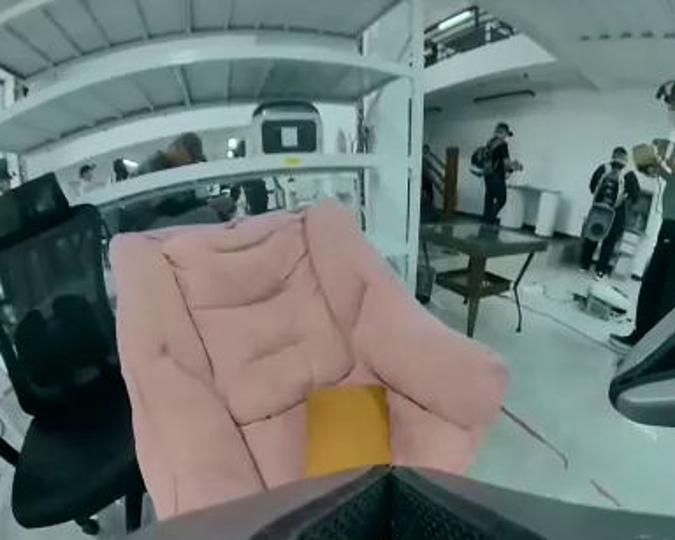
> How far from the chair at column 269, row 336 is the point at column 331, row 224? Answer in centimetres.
Approximately 36.3 cm.
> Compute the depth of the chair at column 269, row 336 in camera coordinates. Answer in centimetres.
Somewhere near 67.2 cm.
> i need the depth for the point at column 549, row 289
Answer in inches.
That's 84.3 in.
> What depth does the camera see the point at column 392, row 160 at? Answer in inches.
Approximately 47.9 in.
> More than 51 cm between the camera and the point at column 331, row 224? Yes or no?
Yes
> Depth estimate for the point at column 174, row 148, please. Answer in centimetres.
Around 164.2 cm.
